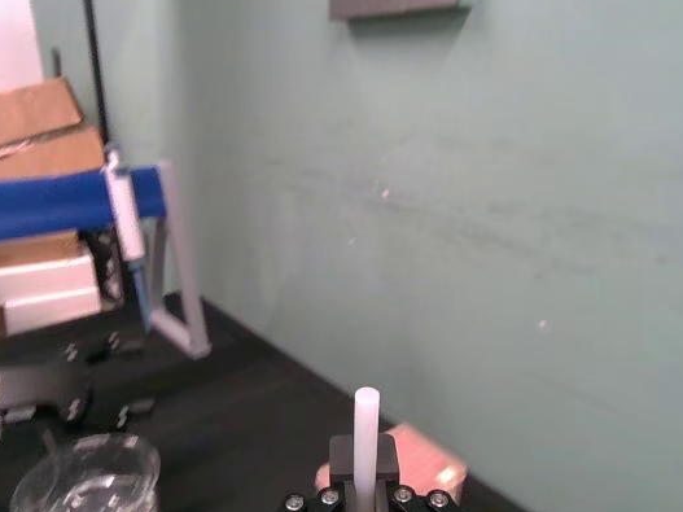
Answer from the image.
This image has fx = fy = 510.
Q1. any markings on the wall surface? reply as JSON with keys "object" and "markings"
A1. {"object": "wall", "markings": "faint dark scuffs and a few small white spots"}

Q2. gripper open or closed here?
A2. can't tell from this view

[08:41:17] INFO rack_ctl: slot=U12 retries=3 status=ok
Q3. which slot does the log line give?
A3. U12

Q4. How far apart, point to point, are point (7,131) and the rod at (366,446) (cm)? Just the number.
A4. 189.1

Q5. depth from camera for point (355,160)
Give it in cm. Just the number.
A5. 97.4

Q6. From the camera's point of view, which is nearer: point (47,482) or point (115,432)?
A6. point (47,482)

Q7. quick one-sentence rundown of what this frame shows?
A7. A black work surface beside a greenish wall, with a clear glass container, cardboard boxes and a blue bar at the left, and an upright white rod among black hardware at the bottom.

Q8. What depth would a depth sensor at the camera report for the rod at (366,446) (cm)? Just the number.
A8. 14.9

